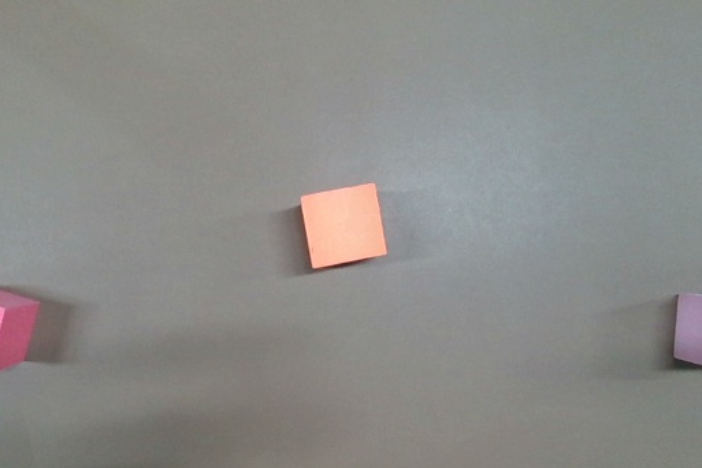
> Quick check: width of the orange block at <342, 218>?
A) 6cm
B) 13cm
A
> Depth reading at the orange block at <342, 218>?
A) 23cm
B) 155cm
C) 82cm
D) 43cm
D
